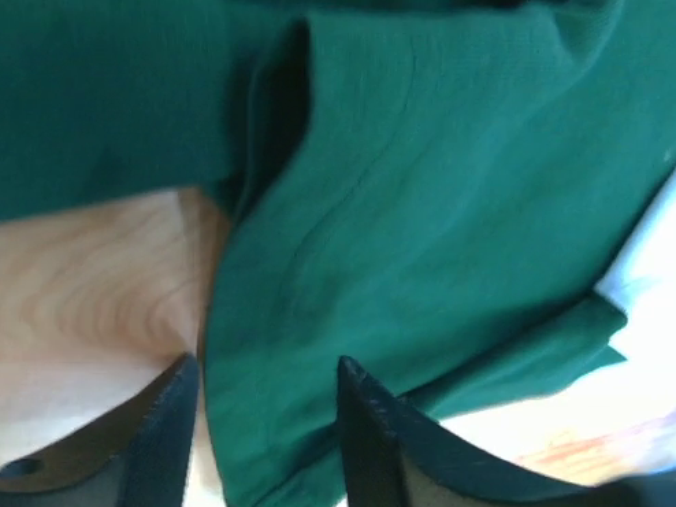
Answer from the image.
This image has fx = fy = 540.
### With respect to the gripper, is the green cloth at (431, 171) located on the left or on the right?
right

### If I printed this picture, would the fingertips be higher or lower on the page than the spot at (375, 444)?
higher

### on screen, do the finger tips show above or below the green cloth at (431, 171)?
below

